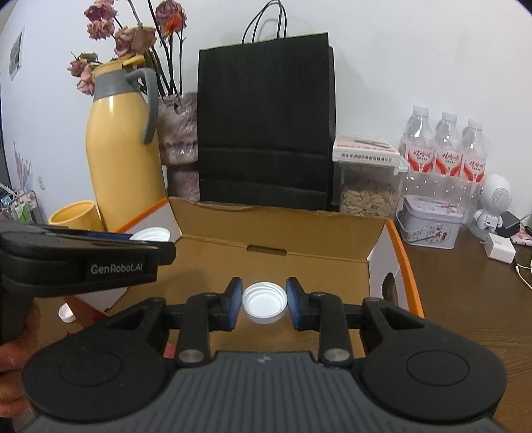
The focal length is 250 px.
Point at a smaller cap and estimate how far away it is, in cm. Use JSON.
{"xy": [264, 301], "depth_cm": 12.8}
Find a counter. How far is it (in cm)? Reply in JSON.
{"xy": [465, 282], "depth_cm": 26.3}
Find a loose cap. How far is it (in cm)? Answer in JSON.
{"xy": [66, 314], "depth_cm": 21.4}
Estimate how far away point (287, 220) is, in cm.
32.8
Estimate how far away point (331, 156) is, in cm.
37.3
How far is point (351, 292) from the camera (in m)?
0.274
